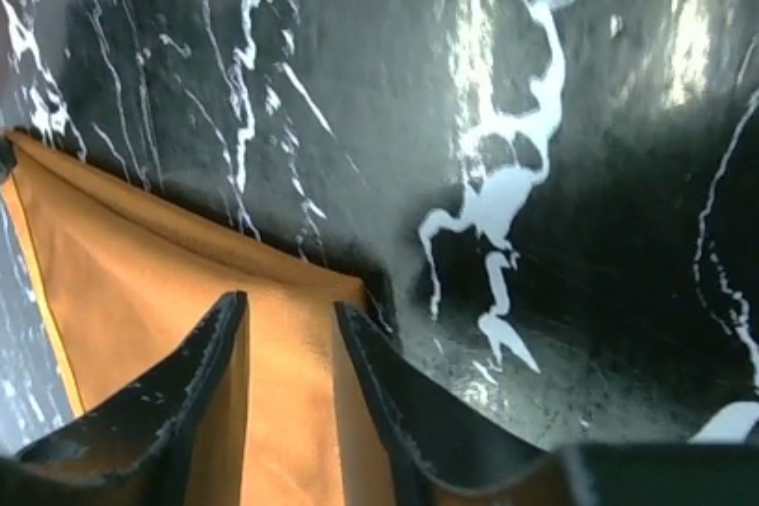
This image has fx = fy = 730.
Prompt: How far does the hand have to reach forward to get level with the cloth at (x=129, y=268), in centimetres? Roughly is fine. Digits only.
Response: 6

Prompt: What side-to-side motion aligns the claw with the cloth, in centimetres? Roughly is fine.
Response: left by 5

